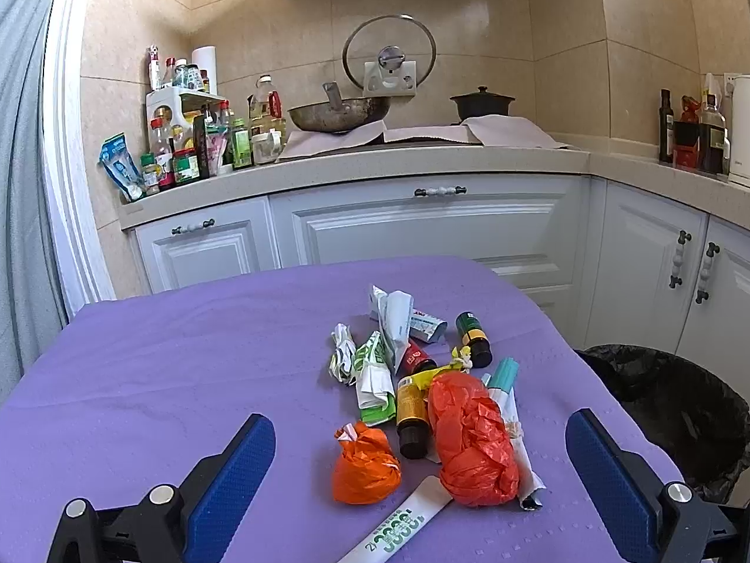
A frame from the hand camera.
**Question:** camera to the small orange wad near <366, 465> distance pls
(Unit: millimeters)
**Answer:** The camera is 192mm from the small orange wad near <366, 465>.

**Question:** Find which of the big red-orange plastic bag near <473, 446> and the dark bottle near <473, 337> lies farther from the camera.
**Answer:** Looks like the dark bottle.

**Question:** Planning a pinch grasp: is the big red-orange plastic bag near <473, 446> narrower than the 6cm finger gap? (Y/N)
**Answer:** Y.

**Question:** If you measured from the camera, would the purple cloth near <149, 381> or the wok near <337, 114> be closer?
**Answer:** The purple cloth is nearer the lens.

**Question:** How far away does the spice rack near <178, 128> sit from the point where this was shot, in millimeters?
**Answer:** I'd estimate 737mm.

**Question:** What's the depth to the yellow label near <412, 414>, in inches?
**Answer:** That's 9.8in.

